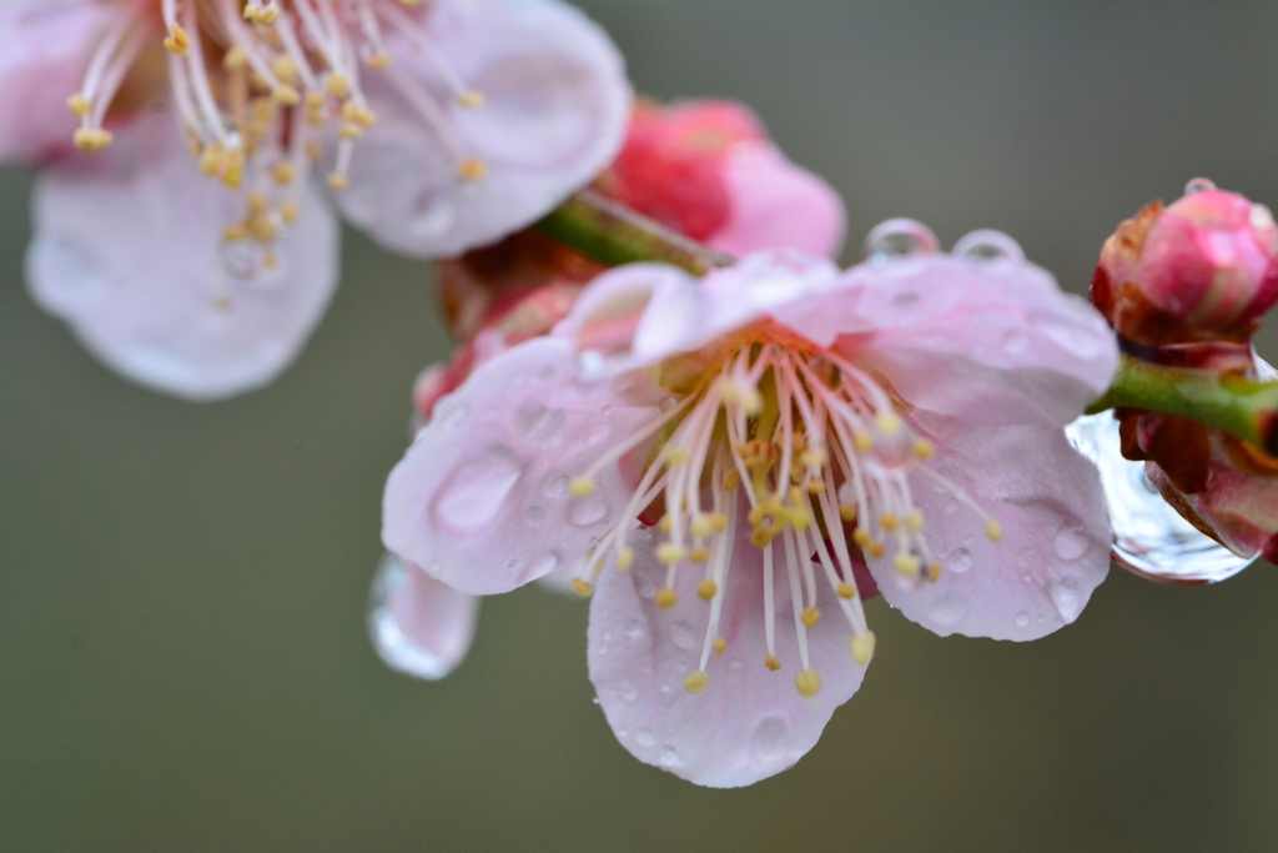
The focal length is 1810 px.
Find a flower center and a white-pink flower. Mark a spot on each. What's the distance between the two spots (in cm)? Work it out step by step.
Flower center: at (786, 487), depth ≈ 6.0 cm
White-pink flower: at (776, 477), depth ≈ 6.1 cm
Offset across the image ≈ 0.0 cm
Depth offset = 6.1 - 6.0 = 0.1 cm
Straight-line distance = √(offset across the image² + depth offset²) = √(0.0² + 0.1²) = 0.1 cm
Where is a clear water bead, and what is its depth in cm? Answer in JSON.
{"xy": [1150, 515], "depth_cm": 5.7}
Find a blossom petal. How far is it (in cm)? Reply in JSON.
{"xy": [967, 336], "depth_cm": 5.4}
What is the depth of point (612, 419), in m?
0.06
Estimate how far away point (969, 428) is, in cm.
5.7
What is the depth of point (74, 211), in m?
0.07
